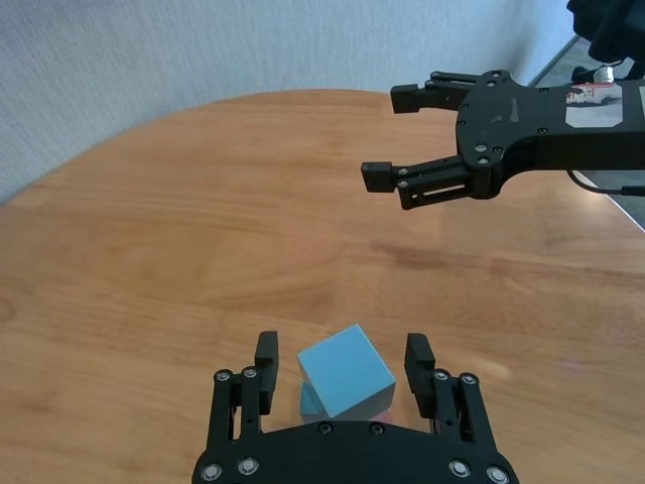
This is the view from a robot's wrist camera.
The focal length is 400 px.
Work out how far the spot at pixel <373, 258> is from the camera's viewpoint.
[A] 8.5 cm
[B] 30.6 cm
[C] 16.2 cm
B

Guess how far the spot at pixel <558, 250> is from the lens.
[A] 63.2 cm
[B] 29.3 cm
B

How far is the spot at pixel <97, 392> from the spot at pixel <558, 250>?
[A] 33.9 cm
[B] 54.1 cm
A

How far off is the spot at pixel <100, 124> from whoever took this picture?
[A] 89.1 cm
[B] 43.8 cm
B

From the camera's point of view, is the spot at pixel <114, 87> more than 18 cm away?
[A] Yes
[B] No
A

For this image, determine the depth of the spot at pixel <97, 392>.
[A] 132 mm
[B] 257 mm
B

